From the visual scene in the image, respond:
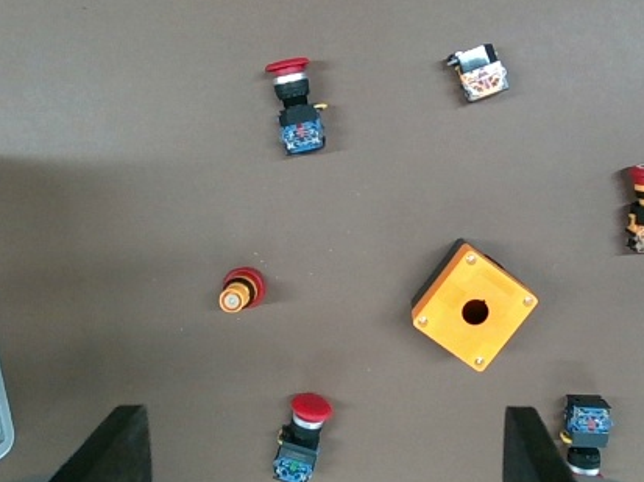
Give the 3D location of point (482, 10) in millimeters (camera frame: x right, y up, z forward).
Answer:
(136, 196, 495)

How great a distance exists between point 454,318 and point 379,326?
92mm

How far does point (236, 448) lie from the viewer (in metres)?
0.593

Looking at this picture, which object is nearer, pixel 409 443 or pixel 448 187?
pixel 448 187

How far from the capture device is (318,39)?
515 mm

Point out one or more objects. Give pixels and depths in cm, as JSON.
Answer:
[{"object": "red push button", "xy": [300, 439], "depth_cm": 55.7}]

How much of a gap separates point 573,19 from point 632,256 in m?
0.214

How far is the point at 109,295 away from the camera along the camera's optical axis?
1.897 ft

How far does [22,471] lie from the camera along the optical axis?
622mm

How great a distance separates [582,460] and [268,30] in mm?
475

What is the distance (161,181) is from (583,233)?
380 millimetres

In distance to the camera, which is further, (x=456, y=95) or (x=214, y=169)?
(x=214, y=169)

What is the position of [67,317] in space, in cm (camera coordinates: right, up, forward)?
(-23.5, -7.1, 58.7)

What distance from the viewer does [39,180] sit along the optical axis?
565 mm

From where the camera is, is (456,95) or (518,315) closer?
(518,315)

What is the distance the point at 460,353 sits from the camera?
0.486 meters

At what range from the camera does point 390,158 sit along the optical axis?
0.526 metres

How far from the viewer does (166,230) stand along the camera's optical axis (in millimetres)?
561
